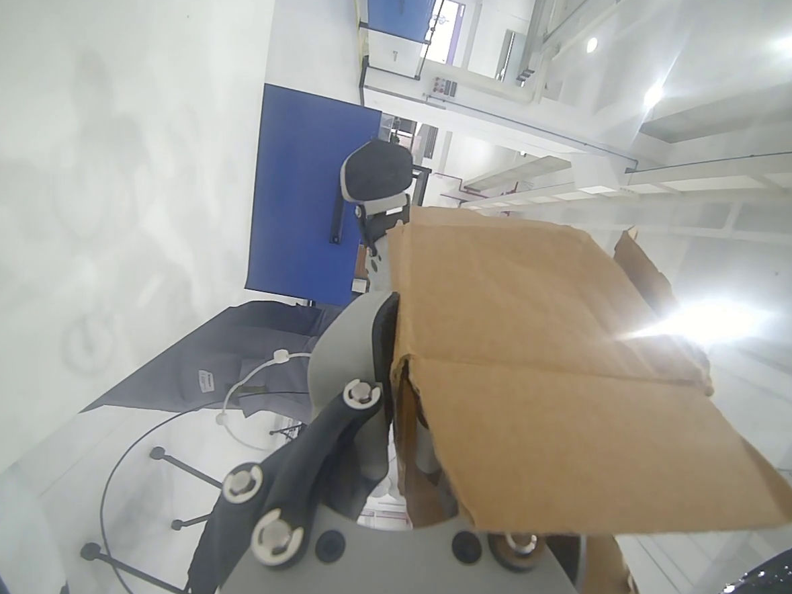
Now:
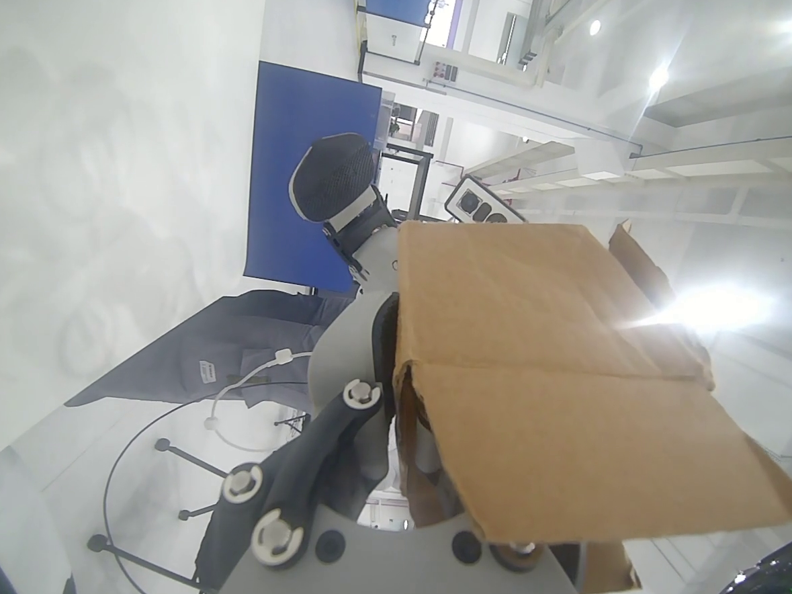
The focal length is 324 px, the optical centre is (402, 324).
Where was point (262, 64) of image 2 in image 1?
[267, 86]
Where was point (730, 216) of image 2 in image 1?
[725, 230]
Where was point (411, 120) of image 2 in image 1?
[411, 133]
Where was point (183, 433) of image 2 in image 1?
[178, 442]
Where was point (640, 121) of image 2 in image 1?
[636, 137]
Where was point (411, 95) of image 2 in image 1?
[411, 109]
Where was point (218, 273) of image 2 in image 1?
[221, 284]
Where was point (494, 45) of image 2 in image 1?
[493, 61]
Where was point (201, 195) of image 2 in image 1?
[205, 211]
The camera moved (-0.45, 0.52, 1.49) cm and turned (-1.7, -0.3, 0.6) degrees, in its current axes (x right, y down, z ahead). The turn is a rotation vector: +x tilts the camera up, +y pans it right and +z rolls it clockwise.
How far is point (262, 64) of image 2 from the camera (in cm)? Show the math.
Same point in image 1: (267, 86)
Lens distortion: too large to triangulate
Depth ~ 55.1 cm
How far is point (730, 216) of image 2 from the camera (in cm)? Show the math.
Same point in image 1: (725, 230)
Lens distortion: too large to triangulate
Depth ~ 419.8 cm
